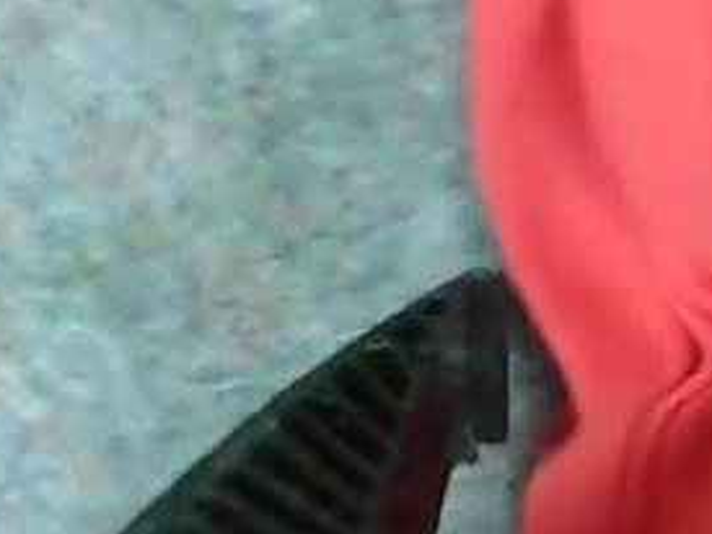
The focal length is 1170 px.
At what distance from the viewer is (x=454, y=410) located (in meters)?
0.12

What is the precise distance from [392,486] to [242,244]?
0.099 ft

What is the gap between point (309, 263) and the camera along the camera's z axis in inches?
4.76

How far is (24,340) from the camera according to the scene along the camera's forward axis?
130 millimetres

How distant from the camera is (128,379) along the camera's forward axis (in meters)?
0.13

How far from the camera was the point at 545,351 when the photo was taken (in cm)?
12.5

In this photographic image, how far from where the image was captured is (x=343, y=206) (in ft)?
0.38

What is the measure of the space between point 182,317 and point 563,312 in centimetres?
3.9

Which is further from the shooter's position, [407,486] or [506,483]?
[506,483]

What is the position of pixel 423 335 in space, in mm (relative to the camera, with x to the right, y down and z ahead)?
(7, 7, 117)

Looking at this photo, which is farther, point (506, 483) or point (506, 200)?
point (506, 483)

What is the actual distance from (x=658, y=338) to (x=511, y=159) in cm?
2.5

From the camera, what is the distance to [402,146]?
113 mm

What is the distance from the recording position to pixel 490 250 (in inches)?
4.63

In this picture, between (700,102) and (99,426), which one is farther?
(99,426)

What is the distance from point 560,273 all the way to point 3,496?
69 mm

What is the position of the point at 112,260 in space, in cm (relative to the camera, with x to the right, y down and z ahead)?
(-2.4, -0.1, 12.3)

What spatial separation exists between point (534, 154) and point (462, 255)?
0.048 ft

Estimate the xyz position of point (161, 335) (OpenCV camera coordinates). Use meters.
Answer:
(-0.020, 0.007, 0.128)

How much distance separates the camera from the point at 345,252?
0.393 feet

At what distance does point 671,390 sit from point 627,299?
0.01 metres
